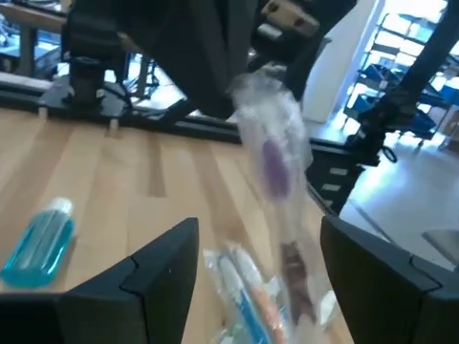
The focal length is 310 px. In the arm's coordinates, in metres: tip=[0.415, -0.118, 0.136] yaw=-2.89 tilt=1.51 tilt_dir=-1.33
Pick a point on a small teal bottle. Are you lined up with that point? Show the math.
Small teal bottle: at (28, 272)
Where the gripper would land if lowered straight down: (263, 228)
Offset right in the image ≈ -0.130 m
Offset up in the image ≈ 0.081 m, after correcting for the viewing angle (in raw pixels, the point is below the landing spot)
Image right, in the arm's axes = (cos(yaw), sin(yaw)) = (cos(-2.89), sin(-2.89)) = (-0.969, -0.249)
Image up, in the arm's axes = (-sin(yaw), cos(yaw)) = (0.249, -0.969)
Move = offset right × image right + offset up × image up = -0.130 × (-0.969, -0.249) + 0.081 × (0.249, -0.969) = (0.146, -0.046) m
Target = tip + move = (0.415, -0.118) + (0.146, -0.046) = (0.561, -0.164) m
Length of the move = √(0.146² + (-0.046)²) = 0.153 m
Lined up (within 0.02 m)? 0.153 ≥ 0.02, so no
